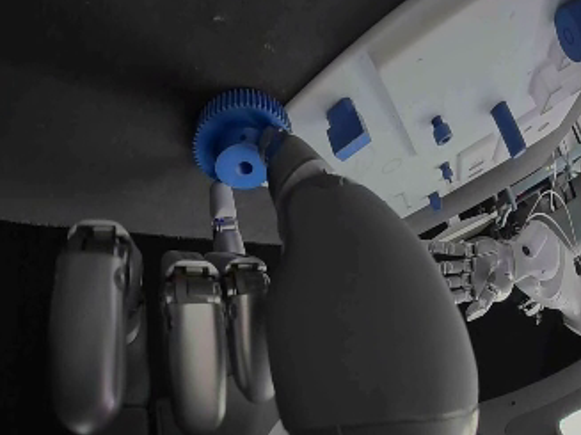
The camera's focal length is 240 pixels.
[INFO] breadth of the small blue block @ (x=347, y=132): 0.02 m.
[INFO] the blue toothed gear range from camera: 0.13 m.
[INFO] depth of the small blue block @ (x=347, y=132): 0.13 m.
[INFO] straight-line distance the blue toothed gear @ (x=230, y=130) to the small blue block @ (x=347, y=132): 0.07 m.
